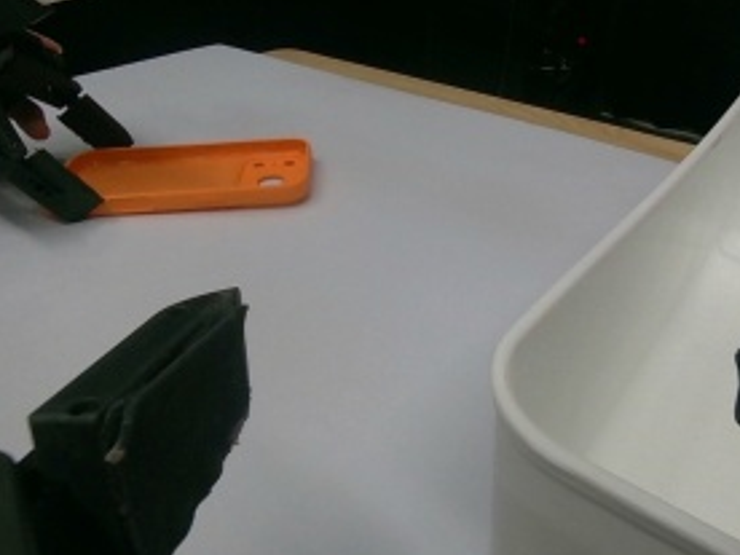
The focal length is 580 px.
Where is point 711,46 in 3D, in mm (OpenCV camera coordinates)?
(998, -676, 1607)

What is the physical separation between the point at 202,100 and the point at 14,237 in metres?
0.229

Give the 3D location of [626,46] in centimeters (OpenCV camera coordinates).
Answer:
(81.1, -73.2, 177.4)

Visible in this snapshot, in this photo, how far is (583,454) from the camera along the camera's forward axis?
188 mm

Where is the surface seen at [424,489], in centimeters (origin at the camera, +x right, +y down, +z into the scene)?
(1.8, 6.9, 18.8)

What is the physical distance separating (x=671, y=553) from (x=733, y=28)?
190.7 cm

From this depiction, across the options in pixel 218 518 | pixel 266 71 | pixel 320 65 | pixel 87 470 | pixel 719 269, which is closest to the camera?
pixel 87 470

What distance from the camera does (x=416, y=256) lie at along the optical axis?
303 mm

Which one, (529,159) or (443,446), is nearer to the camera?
(443,446)

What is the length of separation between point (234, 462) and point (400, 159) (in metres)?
0.257

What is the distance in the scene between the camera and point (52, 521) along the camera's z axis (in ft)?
0.217

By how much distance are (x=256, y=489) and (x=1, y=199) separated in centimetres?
28.0

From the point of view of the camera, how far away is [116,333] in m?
0.263

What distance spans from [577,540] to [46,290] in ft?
0.911

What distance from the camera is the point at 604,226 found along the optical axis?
12.66 inches

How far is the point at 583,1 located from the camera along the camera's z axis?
1793mm

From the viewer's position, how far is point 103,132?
407mm

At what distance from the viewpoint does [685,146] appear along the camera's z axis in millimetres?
463

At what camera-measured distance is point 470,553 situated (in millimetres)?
169

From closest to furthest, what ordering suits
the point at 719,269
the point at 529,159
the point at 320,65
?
1. the point at 719,269
2. the point at 529,159
3. the point at 320,65

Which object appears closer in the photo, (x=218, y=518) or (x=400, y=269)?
(x=218, y=518)

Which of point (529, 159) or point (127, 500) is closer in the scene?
point (127, 500)

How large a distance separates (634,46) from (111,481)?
2042mm
